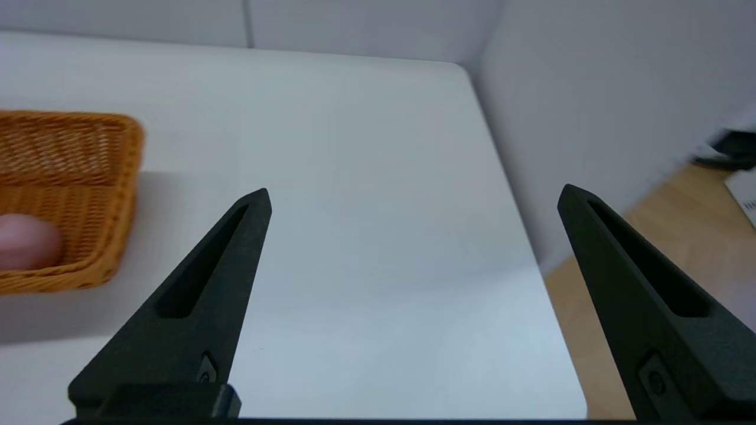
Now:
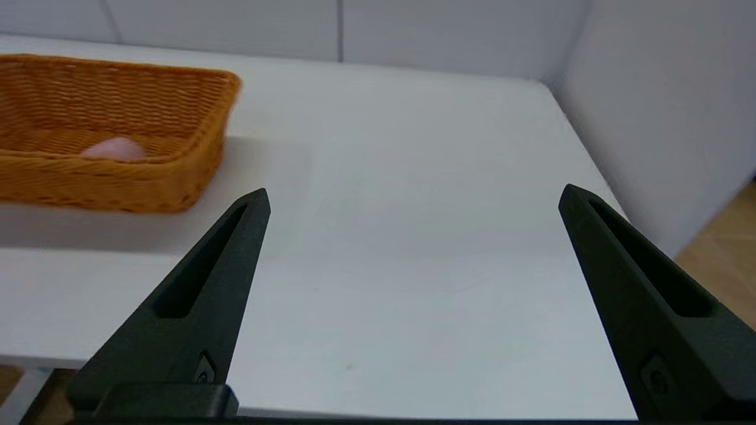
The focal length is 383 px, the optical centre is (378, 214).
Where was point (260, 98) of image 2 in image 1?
[165, 109]
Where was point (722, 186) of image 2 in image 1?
hidden
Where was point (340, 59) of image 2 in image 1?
[250, 46]
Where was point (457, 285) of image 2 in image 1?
[380, 330]
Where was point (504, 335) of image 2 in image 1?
[418, 374]
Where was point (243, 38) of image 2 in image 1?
[130, 23]
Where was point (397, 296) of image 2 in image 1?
[329, 349]
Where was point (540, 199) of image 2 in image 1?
[452, 222]
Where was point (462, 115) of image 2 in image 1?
[382, 118]
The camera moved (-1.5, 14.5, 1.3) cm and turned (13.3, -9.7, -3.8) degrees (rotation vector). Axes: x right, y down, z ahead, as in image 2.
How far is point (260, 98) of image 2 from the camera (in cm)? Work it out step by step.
Match in image 1: (165, 109)
Lens distortion: small
Without the rotation = (165, 109) rotated by (-13.3, 9.7, 3.8) degrees = (253, 194)
Disparity in y = 194 - 98 = 96 px
Pixels from centre = 194 - 214 = -20 px
Depth = (focal length * move down - pixels from centre * move ahead) / disparity = (383 * 14.5 - (-20) * 1.3) / 96 = (5553.5 - (-26)) / 96 = 5579.5 / 96 = 58.1 cm
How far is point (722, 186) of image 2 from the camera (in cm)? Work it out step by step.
Match in image 1: hidden, so can't triangulate
Depth by eye ≈ 34.4 cm
